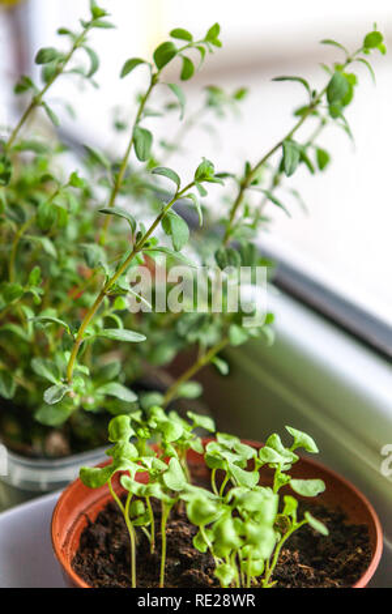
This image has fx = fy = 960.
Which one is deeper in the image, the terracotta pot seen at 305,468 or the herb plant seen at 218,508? The terracotta pot.
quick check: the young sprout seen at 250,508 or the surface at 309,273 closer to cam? The young sprout seen at 250,508.
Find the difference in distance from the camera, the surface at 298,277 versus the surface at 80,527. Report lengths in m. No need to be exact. About 0.14 meters.
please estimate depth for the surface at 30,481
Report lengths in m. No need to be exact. About 0.40 meters.
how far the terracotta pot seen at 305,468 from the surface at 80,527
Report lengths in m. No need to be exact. About 0.08 meters.
